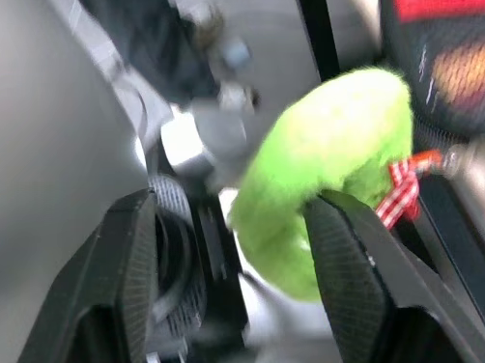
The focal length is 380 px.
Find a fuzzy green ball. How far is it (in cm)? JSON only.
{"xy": [328, 177], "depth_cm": 9.5}
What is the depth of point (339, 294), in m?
0.080
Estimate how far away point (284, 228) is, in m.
0.103
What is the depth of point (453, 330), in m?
0.058
